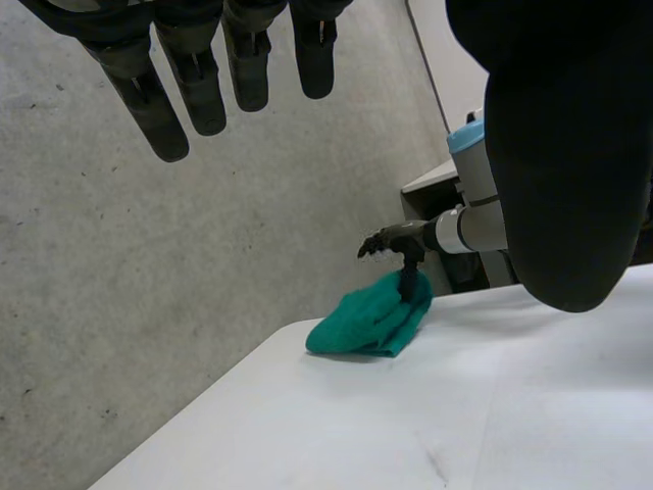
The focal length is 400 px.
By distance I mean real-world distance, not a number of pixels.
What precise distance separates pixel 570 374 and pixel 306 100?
1.119m

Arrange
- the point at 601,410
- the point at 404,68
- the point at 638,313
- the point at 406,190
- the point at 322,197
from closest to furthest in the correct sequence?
the point at 601,410 < the point at 638,313 < the point at 322,197 < the point at 406,190 < the point at 404,68

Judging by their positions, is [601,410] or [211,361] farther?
[211,361]

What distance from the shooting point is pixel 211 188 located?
35.21 inches

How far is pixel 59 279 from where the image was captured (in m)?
0.607

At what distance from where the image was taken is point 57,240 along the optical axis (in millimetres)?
617

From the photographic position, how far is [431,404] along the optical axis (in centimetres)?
45.8

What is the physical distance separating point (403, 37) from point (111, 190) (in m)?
2.090

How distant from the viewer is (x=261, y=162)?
1.053 metres

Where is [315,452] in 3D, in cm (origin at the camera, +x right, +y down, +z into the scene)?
(-1.3, 23.2, 45.2)

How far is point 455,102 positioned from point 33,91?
7.083 feet

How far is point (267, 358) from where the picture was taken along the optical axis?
0.802 m

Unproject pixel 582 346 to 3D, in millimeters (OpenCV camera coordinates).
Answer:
(292, 113, 455)

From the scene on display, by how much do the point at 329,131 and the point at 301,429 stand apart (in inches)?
42.18

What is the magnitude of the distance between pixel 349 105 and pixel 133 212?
3.408ft

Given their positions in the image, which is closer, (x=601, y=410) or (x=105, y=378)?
(x=601, y=410)

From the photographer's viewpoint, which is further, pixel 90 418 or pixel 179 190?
pixel 179 190

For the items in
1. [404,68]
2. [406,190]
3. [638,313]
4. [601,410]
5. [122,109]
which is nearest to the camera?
[601,410]

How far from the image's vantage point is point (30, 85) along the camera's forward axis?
2.073 feet

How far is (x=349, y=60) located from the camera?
162.0cm

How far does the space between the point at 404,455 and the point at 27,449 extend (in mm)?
502

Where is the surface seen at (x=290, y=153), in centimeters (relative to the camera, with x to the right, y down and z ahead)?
(-10.8, -27.5, 116.4)

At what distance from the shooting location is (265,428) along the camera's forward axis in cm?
54.4
